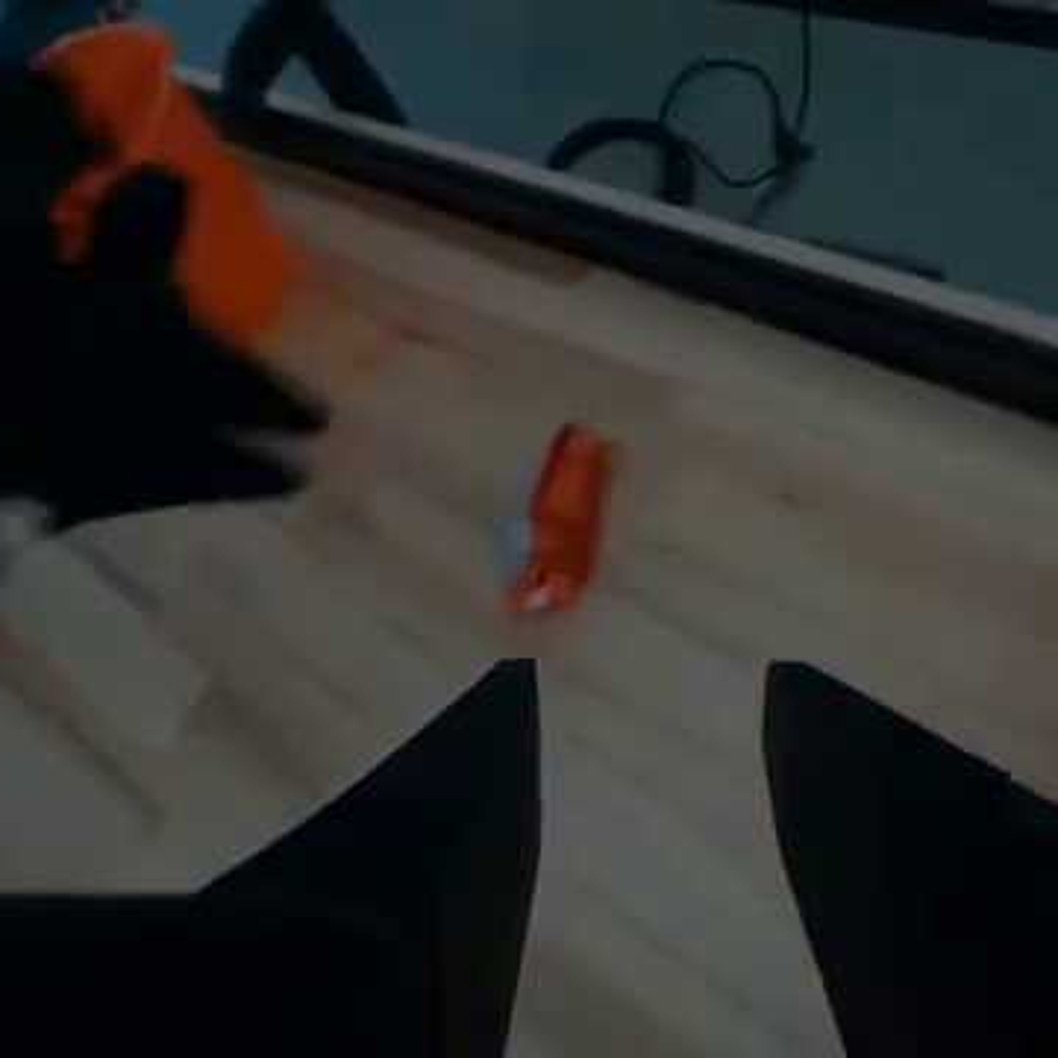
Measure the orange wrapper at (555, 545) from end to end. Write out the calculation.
Actual size ≈ 7.5 cm
Edge pixels: (543, 611), (577, 427)
Size in the image = √((577 − 543)² + (611 − 427)²) = 187 px
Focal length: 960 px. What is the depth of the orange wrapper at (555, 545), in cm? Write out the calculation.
Distance = focal length × actual size ÷ size in the image = 960 × 7.5 ÷ 187 = 38.5 cm
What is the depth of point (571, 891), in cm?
33.3
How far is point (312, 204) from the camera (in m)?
0.53
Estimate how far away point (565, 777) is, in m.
0.35
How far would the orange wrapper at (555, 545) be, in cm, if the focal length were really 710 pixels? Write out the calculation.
Distance = focal length × actual size ÷ size in the image = 710 × 7.5 ÷ 187 = 28.5 cm
